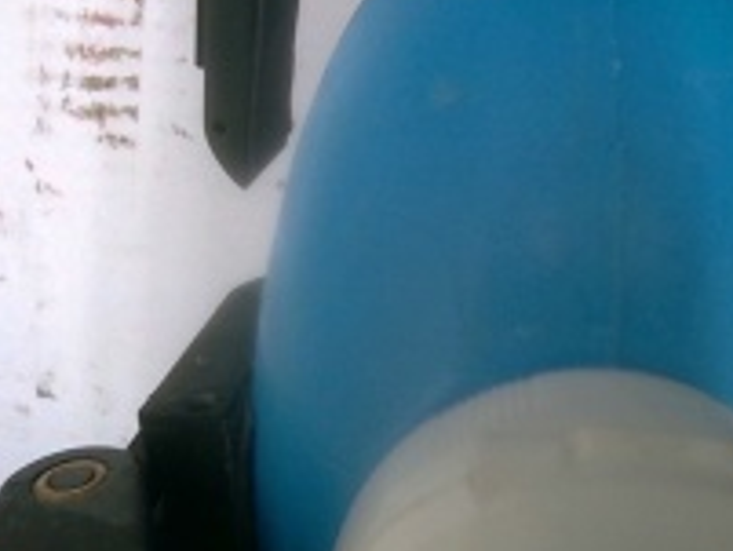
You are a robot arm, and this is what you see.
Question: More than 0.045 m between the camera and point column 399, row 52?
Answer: yes

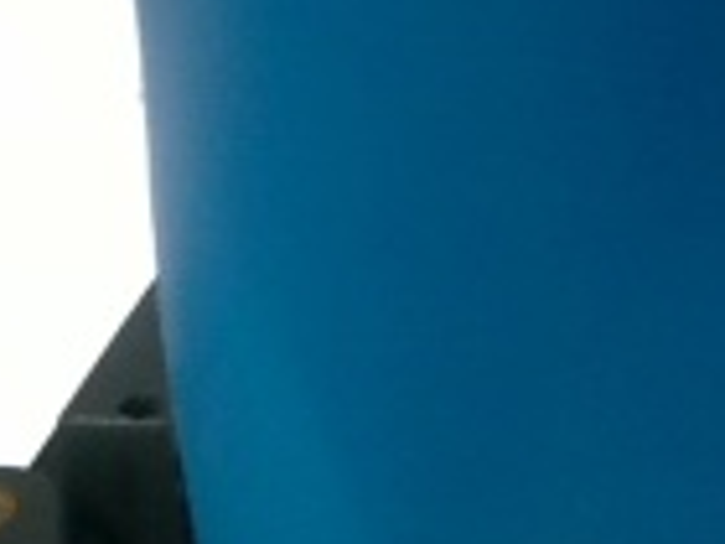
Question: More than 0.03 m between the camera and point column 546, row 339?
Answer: yes

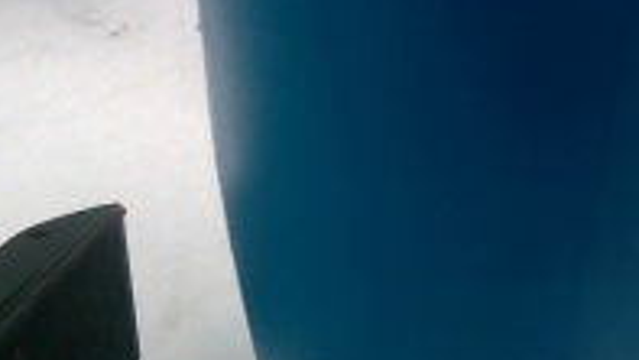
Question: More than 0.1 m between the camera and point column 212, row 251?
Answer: yes

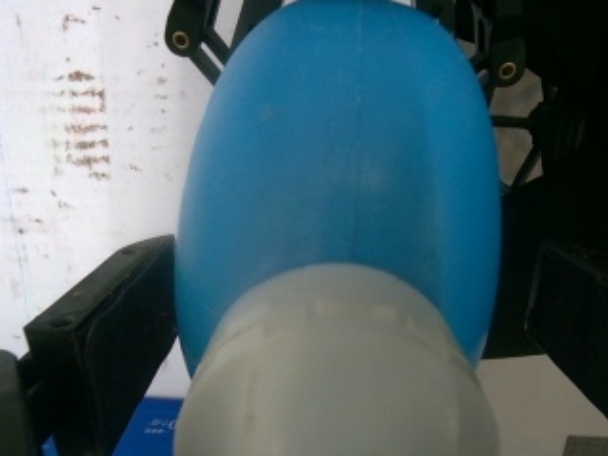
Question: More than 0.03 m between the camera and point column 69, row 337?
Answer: yes

